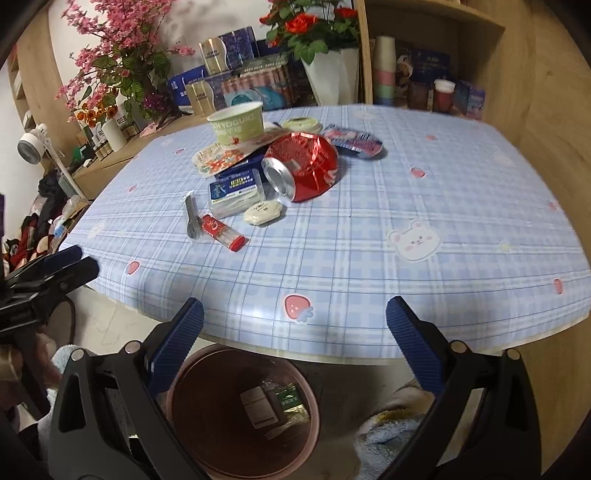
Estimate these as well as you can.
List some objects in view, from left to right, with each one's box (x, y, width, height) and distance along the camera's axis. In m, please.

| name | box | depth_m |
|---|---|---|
| green yogurt cup | [207, 102, 57, 46] | 0.281 |
| clear plastic box | [209, 169, 57, 50] | 0.296 |
| white oval packet | [243, 200, 40, 26] | 0.283 |
| crushed red can | [262, 132, 76, 70] | 0.296 |
| white flower pot | [303, 48, 56, 58] | 0.504 |
| blue snack wrapper | [320, 124, 63, 34] | 0.340 |

